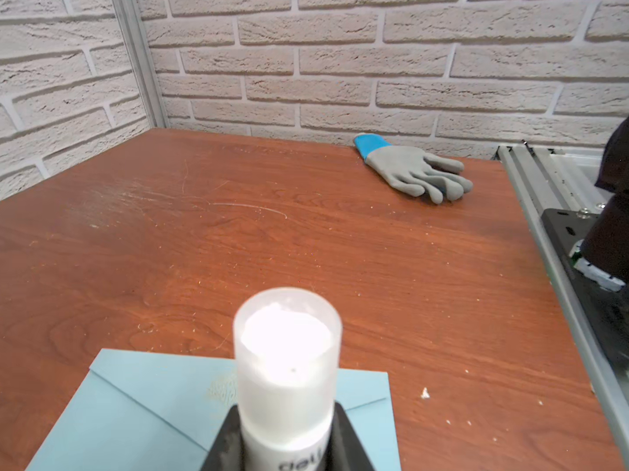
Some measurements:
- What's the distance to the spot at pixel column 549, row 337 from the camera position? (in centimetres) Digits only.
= 25.5
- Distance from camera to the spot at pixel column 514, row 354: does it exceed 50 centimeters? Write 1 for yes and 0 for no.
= 0
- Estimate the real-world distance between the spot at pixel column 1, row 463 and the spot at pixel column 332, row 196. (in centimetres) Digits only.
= 38.8
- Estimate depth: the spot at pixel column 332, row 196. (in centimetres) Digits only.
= 42.4
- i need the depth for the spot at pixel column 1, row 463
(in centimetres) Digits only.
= 16.0
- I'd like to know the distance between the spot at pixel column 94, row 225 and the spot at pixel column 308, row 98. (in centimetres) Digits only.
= 43.9
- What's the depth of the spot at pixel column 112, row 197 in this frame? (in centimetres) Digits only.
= 42.0
